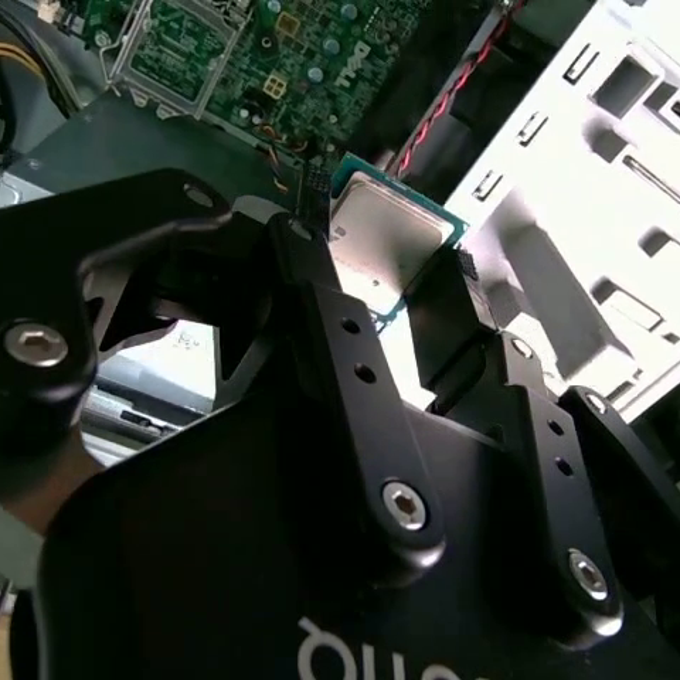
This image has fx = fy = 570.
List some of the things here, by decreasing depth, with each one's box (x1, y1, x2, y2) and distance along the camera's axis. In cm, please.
1. green motherboard: [76, 0, 431, 169], 31.3 cm
2. red black twisted cable: [397, 0, 526, 177], 17.7 cm

